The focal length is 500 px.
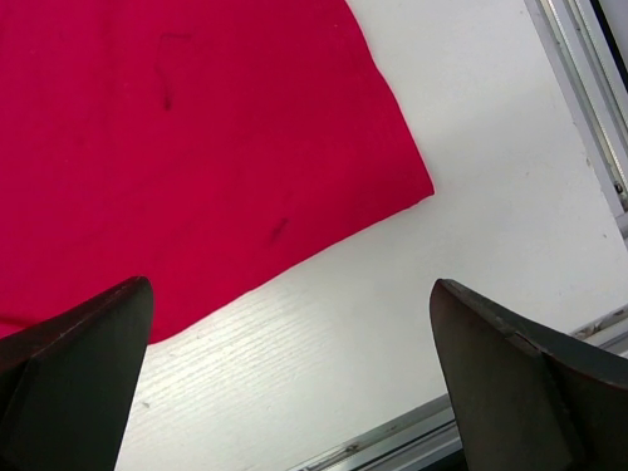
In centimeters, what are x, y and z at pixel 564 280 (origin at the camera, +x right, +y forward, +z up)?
(18.5, 37.3, -3.3)

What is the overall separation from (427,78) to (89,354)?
305 millimetres

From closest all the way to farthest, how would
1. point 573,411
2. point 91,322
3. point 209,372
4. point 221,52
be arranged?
point 573,411
point 91,322
point 221,52
point 209,372

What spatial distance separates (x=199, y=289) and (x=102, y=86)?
0.506 feet

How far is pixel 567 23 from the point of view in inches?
14.46

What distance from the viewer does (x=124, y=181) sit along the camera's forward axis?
33.4 cm

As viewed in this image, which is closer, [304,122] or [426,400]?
[304,122]

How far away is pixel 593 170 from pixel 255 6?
268 millimetres

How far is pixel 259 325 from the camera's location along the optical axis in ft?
1.17

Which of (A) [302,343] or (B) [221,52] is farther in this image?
(A) [302,343]

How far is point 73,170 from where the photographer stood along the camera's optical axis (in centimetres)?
33.0

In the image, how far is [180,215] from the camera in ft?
1.11

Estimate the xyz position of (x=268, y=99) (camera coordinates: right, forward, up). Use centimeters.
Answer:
(-3.2, 33.6, 9.3)

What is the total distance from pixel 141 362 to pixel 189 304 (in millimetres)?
211

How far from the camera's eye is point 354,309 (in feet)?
1.18

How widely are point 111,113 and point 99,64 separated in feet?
0.11

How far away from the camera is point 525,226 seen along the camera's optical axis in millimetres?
365

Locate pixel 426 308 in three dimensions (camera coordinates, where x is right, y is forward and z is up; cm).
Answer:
(8.1, 36.5, -5.3)

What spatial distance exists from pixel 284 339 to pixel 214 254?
80 millimetres

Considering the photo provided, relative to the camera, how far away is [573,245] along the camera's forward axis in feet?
1.21

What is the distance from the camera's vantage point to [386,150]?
0.35m

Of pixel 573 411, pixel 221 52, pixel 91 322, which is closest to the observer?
pixel 573 411

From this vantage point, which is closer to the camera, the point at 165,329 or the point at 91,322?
the point at 91,322
